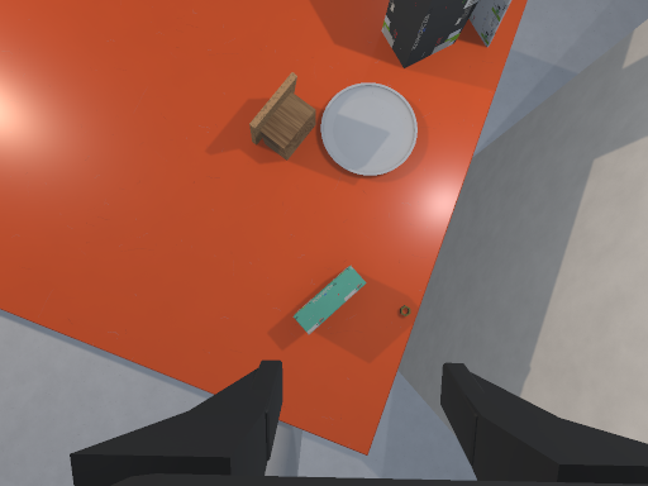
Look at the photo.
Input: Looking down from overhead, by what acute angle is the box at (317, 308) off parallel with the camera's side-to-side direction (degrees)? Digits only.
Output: 41
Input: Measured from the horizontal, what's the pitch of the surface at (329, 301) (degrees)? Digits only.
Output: 0
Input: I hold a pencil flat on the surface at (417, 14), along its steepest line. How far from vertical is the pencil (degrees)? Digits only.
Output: 0
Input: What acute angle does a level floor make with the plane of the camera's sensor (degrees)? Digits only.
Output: 6
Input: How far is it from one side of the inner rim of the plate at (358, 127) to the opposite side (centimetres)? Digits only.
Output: 13.0
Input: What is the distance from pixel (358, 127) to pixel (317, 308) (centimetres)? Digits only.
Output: 26.5
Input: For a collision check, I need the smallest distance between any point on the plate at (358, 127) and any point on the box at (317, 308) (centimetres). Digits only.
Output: 13.0
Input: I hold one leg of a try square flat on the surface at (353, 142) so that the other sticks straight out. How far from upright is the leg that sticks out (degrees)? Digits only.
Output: 0
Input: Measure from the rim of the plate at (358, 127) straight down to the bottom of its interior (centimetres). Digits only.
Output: 0.8
